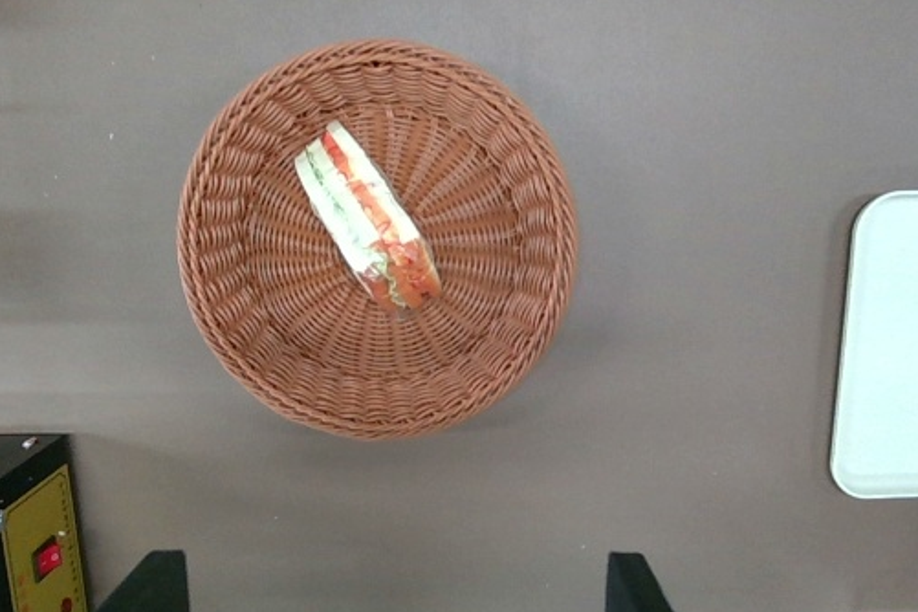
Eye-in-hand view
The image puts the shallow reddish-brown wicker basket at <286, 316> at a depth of 0.57 m.
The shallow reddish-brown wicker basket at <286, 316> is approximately 0.29 m in width.
